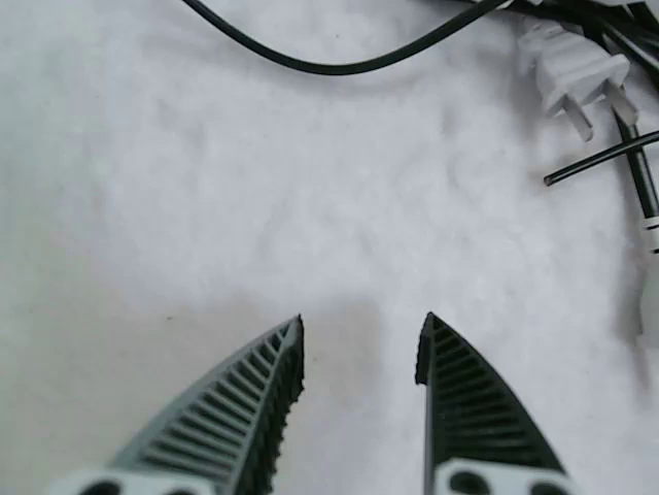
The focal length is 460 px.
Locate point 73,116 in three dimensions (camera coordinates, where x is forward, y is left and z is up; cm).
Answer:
(15.5, 8.5, 4.4)

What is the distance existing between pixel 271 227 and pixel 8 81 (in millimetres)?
104

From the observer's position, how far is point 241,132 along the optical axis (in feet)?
0.504

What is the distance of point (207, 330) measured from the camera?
14.1 centimetres

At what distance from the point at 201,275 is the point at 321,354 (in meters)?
0.044

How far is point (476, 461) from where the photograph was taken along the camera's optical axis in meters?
0.081

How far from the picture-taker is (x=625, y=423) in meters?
0.135

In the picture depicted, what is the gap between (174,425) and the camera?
88mm

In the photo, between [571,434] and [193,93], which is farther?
[193,93]

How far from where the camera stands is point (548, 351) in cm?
13.9

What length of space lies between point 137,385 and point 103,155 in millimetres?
74

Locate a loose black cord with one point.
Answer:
[311,67]

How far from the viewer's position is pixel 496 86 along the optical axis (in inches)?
6.11

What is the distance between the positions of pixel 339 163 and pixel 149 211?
6.3 cm

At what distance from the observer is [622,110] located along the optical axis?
0.142m

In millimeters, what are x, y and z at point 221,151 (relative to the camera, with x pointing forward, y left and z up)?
(152, 36, 32)

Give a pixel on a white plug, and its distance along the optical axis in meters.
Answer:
(577, 75), 0.144 meters
